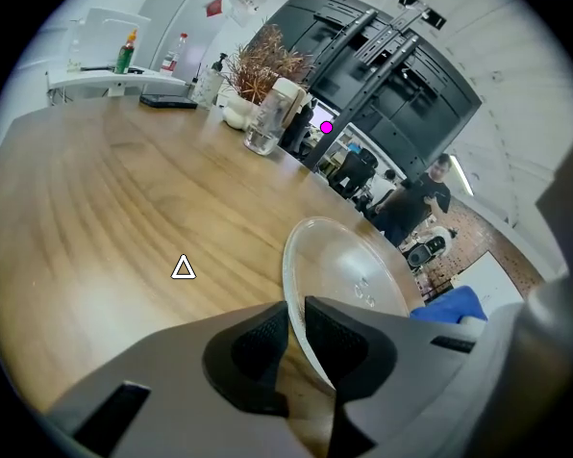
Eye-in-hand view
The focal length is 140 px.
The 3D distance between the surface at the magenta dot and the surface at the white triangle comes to 300.4 centimetres.
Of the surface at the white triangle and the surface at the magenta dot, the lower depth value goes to the surface at the white triangle.
